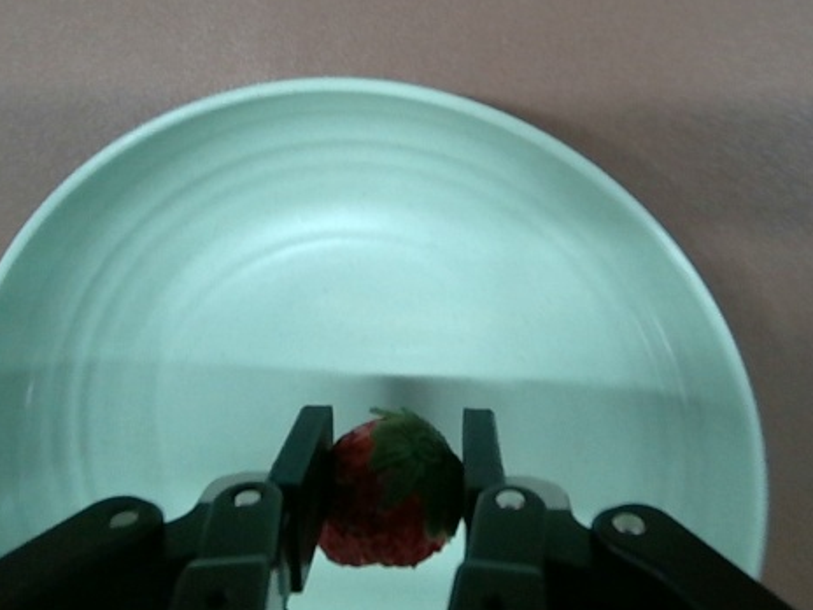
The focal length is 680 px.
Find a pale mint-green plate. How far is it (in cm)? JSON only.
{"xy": [353, 244], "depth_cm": 17.5}
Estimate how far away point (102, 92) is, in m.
0.183
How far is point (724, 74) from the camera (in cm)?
16.8
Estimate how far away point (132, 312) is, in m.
0.180
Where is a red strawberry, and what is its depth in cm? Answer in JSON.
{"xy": [395, 510], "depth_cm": 13.4}
